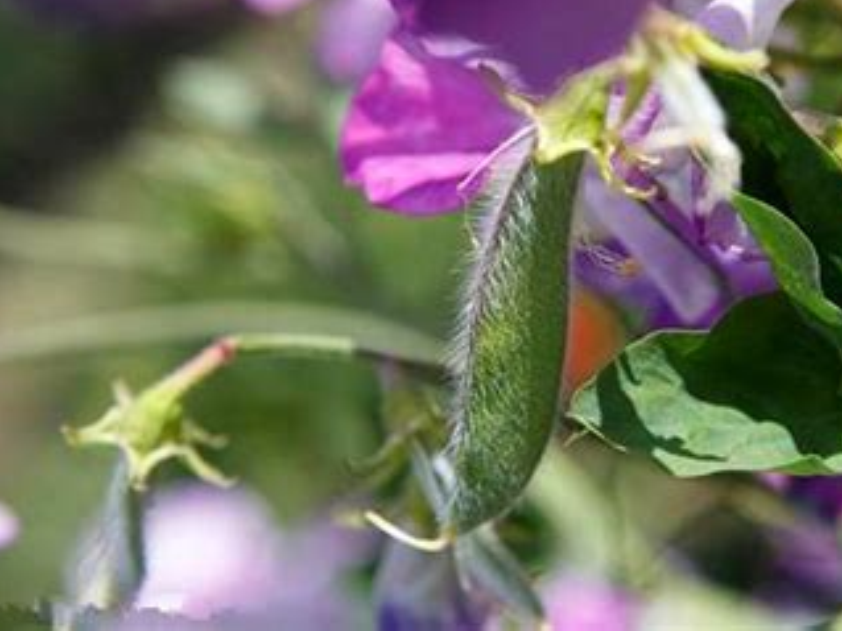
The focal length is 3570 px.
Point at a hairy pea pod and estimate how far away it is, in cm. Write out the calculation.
Pixel: (510, 339)
Edge pixels: (476, 526), (529, 141)
Size in the image = √((529 − 476)² + (526 − 141)²) = 389 px
Physical size ≈ 4.2 cm
Distance from the camera = focal length × physical size ÷ size in the image = 3570 × 4.2 ÷ 389 = 38.5 cm
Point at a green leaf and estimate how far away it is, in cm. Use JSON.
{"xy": [748, 402], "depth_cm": 41.2}
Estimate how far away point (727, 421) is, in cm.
41.1
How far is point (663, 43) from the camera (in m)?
0.37
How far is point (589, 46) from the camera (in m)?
0.30
